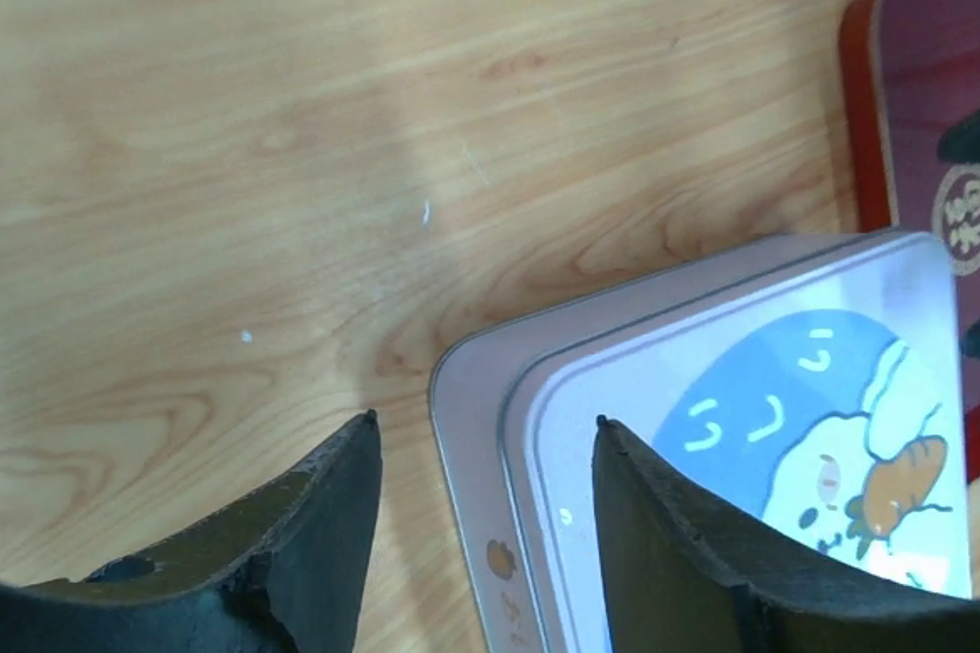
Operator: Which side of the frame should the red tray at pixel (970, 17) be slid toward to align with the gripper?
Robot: Left.
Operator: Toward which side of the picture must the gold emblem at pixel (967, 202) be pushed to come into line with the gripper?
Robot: Left.
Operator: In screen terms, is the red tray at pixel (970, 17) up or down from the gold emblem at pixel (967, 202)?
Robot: Up.
